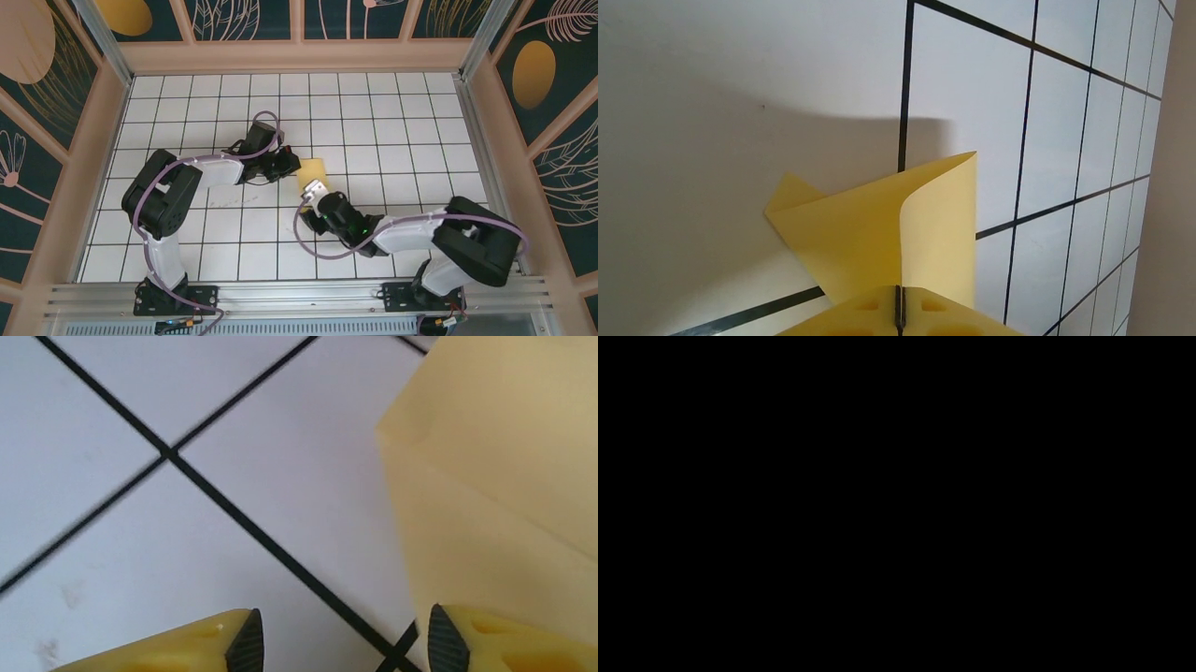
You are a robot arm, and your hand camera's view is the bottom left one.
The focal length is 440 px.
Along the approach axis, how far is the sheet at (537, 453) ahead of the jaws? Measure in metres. 0.066 m.
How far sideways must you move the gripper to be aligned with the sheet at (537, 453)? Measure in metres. Right by 0.065 m.
